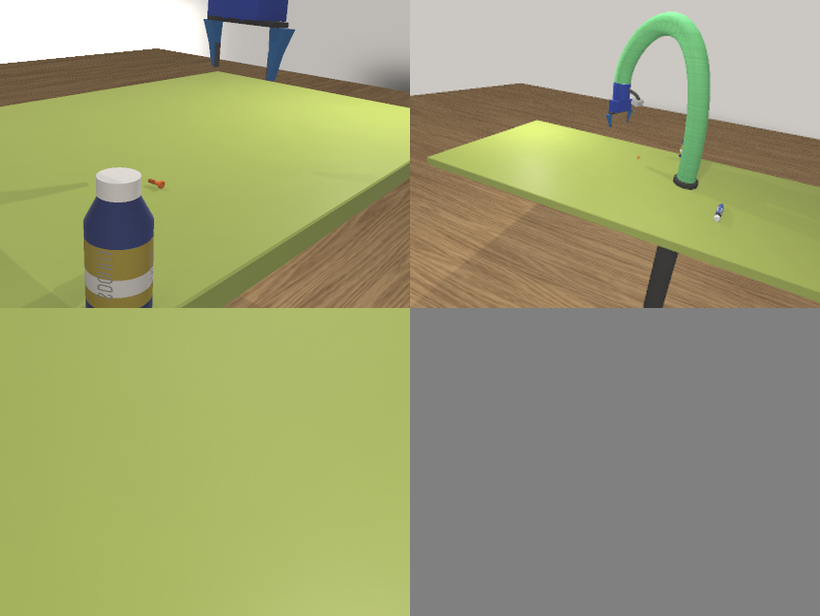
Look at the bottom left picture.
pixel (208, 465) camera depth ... 0.24 m.
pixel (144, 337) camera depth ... 0.23 m.
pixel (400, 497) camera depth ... 0.23 m.
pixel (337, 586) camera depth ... 0.25 m.
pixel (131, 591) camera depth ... 0.26 m.
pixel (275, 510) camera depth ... 0.24 m.
